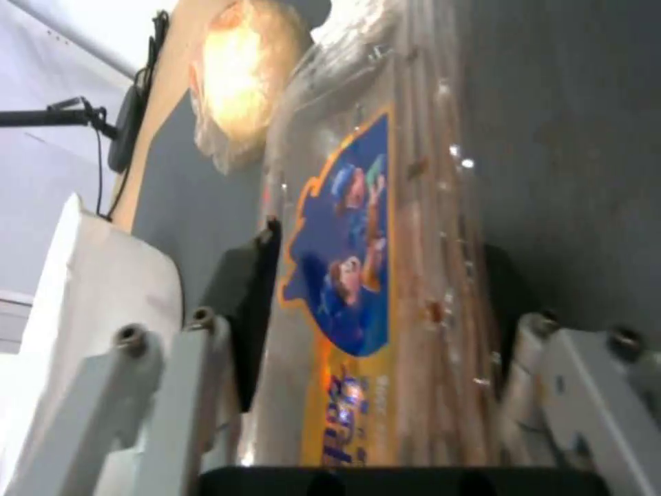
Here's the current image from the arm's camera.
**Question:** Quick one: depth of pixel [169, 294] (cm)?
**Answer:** Maybe 29.8 cm.

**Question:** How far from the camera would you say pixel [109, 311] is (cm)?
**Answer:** That's 24.7 cm.

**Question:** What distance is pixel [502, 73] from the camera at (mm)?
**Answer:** Approximately 125 mm.

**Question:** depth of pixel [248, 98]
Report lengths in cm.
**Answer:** Close to 21.2 cm.

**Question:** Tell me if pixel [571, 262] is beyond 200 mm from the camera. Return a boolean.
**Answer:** false

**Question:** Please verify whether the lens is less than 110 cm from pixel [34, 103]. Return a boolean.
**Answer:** true

